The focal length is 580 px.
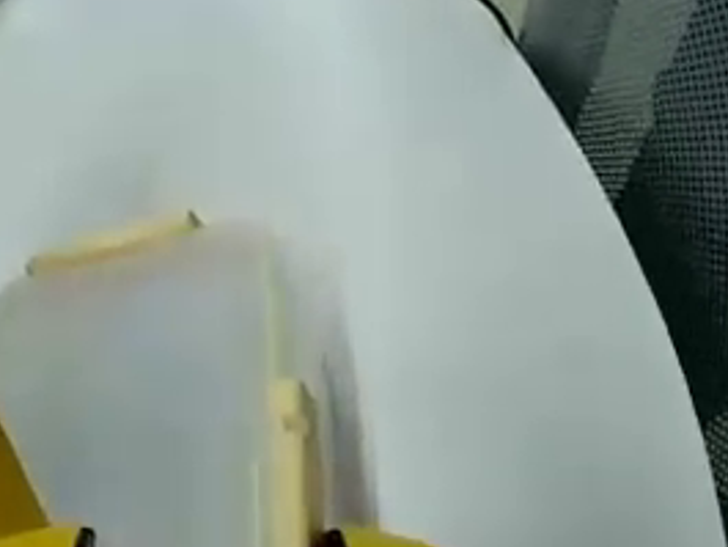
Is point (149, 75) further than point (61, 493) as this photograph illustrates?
Yes

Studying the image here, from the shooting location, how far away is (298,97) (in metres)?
0.293

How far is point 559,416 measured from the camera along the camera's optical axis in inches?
7.14

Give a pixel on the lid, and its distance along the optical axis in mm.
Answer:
[138, 405], 214 mm

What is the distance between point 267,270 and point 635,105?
20.2 centimetres

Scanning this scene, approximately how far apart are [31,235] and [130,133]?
84 mm

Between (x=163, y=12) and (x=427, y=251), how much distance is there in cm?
30.2

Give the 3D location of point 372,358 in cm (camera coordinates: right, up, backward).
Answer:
(0.3, -3.0, -20.7)

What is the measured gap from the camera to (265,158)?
0.274 meters

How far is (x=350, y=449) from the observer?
0.190 m

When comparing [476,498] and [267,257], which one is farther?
[267,257]

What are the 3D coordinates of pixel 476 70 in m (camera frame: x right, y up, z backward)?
(0.060, 0.099, -0.276)

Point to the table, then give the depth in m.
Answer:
[438, 215], 0.235 m

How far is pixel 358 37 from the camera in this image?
12.27 inches

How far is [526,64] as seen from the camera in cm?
27.2

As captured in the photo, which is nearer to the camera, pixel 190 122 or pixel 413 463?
pixel 413 463

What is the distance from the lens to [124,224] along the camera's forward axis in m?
0.273

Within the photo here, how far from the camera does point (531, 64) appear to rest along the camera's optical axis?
279 millimetres

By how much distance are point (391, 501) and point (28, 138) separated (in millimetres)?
334

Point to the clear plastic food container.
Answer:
(152,493)
